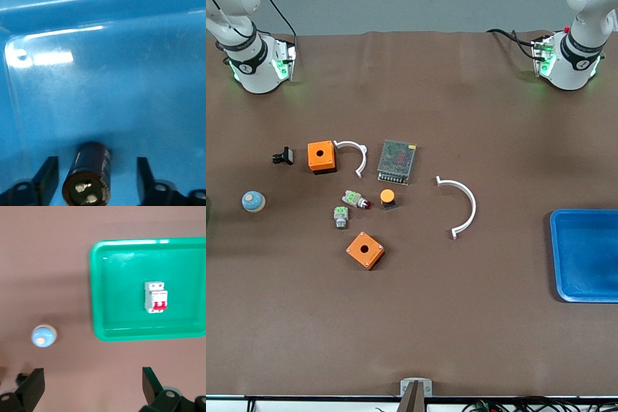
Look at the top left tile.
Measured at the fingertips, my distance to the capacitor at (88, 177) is 35 millimeters.
